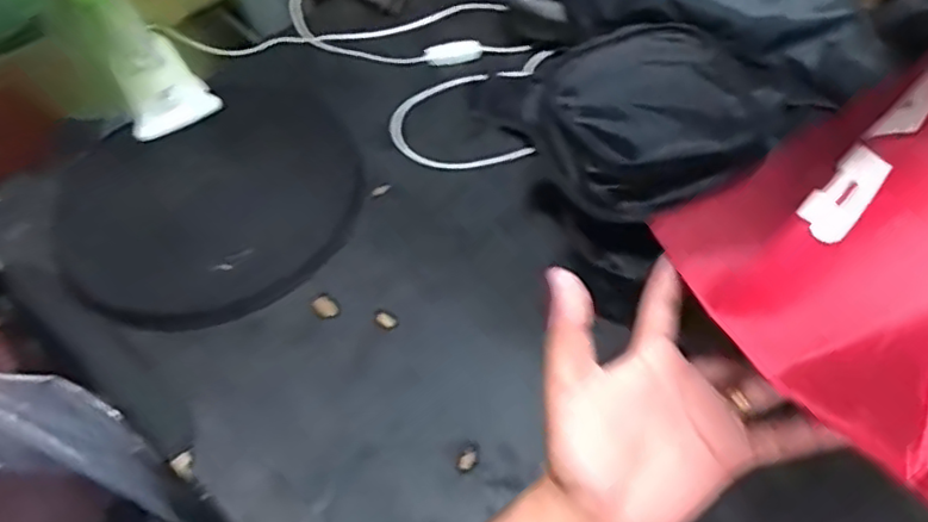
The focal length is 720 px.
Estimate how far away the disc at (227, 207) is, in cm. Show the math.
Edges: (54, 209), (360, 207)
True span ≈ 29.6 cm
Span in the image = sqrt((360 - 54)^2 + (209 - 207)^2) = 306 px
Distance = focal length * true span / span in the image = 720 * 29.6 / 306 = 69.6 cm
